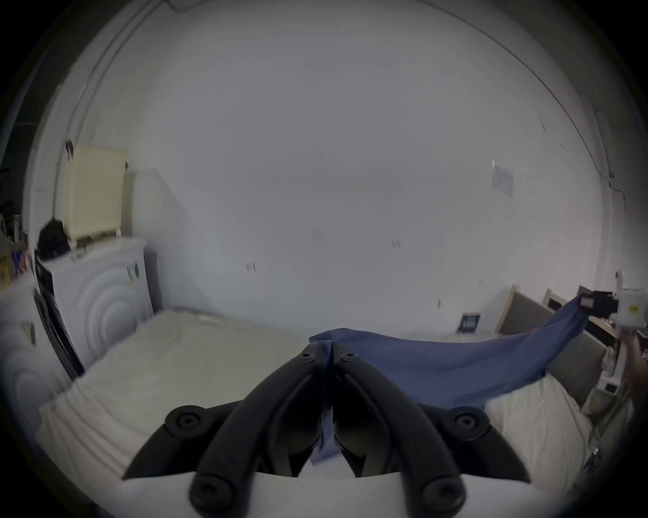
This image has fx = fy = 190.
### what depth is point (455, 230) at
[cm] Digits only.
81.5

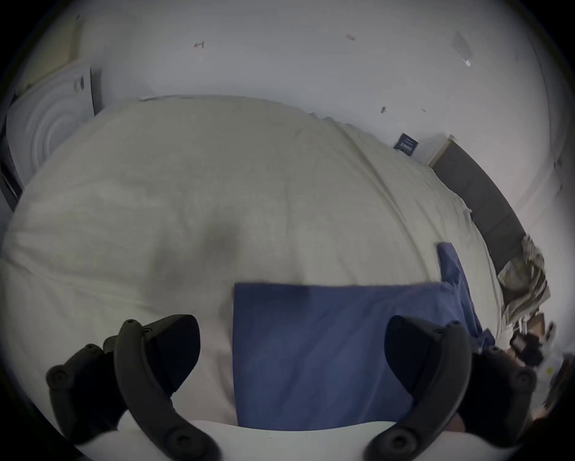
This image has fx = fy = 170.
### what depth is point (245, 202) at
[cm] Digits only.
24.9

